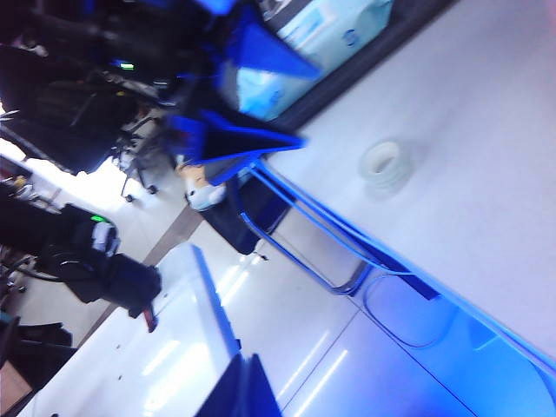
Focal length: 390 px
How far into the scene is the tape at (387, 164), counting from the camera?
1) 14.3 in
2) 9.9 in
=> 1)
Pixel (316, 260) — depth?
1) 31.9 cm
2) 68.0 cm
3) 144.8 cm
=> 3)
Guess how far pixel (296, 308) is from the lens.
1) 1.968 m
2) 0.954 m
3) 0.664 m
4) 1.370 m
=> 4)
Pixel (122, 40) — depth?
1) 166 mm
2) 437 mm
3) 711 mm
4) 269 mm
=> 4)
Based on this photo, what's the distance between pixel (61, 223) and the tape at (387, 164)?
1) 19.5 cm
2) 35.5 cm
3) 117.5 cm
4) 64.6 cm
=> 2)
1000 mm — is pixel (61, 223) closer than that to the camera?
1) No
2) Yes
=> 2)
